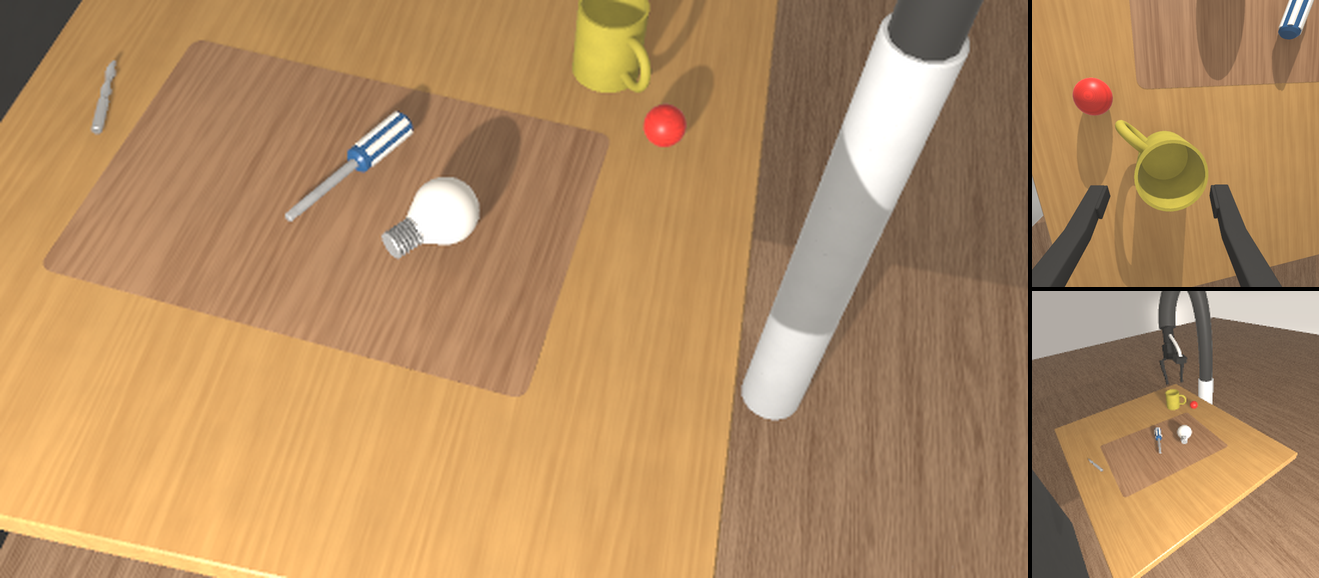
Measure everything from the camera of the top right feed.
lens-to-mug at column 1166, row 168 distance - 24.6 centimeters
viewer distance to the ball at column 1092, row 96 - 18.6 centimeters
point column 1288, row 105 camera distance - 26.1 centimeters
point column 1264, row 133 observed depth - 26.3 centimeters
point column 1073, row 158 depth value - 23.1 centimeters
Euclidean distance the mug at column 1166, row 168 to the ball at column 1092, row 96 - 12.1 centimeters
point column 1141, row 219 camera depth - 25.6 centimeters
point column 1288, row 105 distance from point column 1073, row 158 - 29.2 centimeters
